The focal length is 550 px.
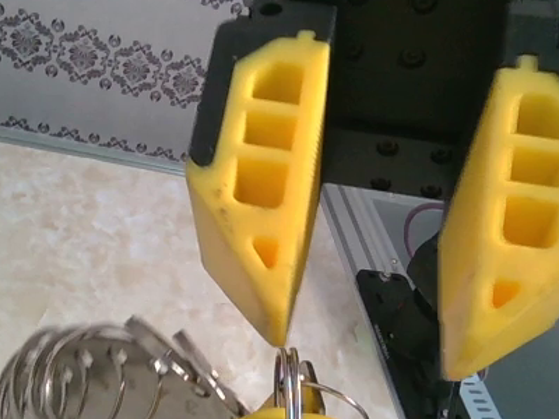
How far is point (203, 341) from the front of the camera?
490 millimetres

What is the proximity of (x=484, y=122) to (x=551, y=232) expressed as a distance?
0.03 meters

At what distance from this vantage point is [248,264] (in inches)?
4.19

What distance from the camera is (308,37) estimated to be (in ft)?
0.42

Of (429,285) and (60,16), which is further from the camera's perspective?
(60,16)

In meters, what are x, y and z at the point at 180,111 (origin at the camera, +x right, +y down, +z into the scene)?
(-0.125, -0.124, 0.709)

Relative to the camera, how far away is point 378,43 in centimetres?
14.3

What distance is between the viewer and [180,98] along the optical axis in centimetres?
69.5

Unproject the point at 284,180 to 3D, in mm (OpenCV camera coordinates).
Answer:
(1, -6, 116)

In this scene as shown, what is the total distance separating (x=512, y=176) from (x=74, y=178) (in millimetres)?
546

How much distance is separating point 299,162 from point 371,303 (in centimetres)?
51.9

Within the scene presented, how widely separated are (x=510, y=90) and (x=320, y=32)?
0.144ft

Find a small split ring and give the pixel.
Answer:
(294, 387)

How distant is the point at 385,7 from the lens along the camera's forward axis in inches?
5.37

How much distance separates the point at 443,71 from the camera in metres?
0.14

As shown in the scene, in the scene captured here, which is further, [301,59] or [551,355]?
[551,355]

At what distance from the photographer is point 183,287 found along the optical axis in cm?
53.1

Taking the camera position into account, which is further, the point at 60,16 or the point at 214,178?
the point at 60,16
